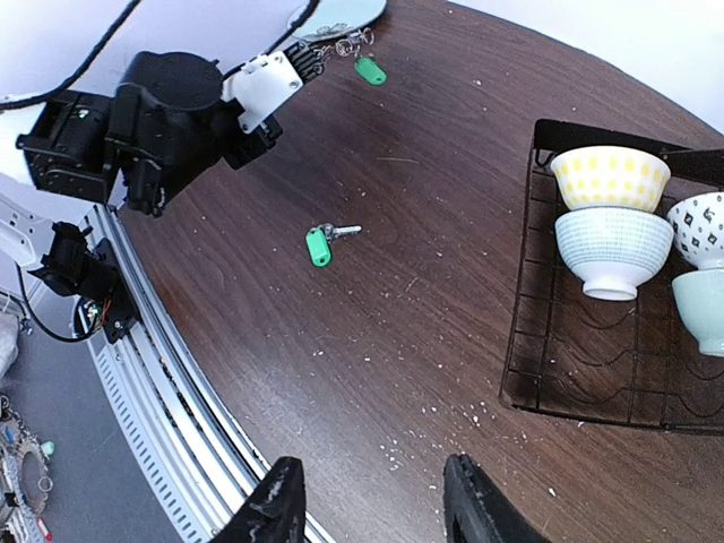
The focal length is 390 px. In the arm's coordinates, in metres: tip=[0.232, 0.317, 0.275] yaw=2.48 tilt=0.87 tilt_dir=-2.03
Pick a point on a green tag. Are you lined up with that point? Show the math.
Green tag: at (318, 243)
Going straight down, the gripper lands at: (441, 445)
Gap right in the picture ≈ -0.123 m
Gap up in the picture ≈ 0.223 m
Picture right, in the arm's axes = (cos(yaw), sin(yaw)) = (cos(2.48), sin(2.48)) = (-0.789, 0.614)
Picture up, in the arm's axes = (-sin(yaw), cos(yaw)) = (-0.614, -0.789)
Move = gap right × picture right + gap up × picture up = -0.123 × (-0.789, 0.614) + 0.223 × (-0.614, -0.789) = (-0.040, -0.251) m
Goal = tip + move = (0.232, 0.317) + (-0.040, -0.251) = (0.192, 0.066) m
Distance to move = √((-0.040)² + (-0.251)²) = 0.254 m
Lined up (within 0.02 m)? 0.254 ≥ 0.02, so no
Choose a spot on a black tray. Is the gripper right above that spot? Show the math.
Black tray: at (609, 362)
Going straight down, the gripper lands at: (441, 445)
Gap right in the picture ≈ 0.165 m
Gap up in the picture ≈ 0.056 m
Picture right, in the arm's axes = (cos(yaw), sin(yaw)) = (cos(2.48), sin(2.48)) = (-0.789, 0.614)
Picture up, in the arm's axes = (-sin(yaw), cos(yaw)) = (-0.614, -0.789)
Move = gap right × picture right + gap up × picture up = 0.165 × (-0.789, 0.614) + 0.056 × (-0.614, -0.789) = (-0.165, 0.057) m
Goal = tip + move = (0.232, 0.317) + (-0.165, 0.057) = (0.067, 0.374) m
Distance to move = √((-0.165)² + 0.057²) = 0.175 m
Lined up (within 0.02 m)? 0.175 ≥ 0.02, so no
